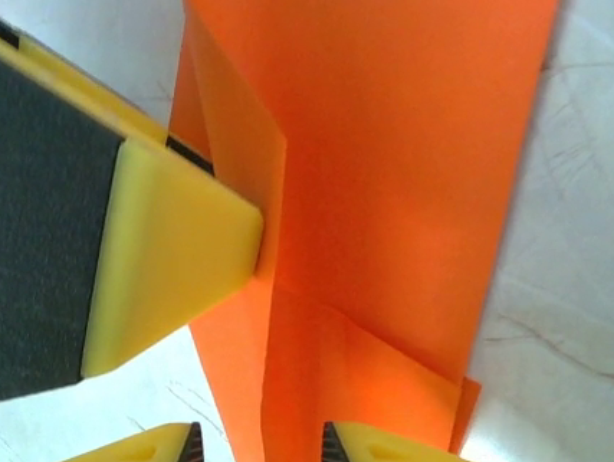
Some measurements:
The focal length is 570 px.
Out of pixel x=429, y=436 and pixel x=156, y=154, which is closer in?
pixel x=156, y=154

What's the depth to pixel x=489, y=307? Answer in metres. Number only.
0.107

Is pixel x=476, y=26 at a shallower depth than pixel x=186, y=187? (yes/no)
no

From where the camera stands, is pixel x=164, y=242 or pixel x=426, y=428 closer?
pixel x=164, y=242

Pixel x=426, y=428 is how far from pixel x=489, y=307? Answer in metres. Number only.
0.028

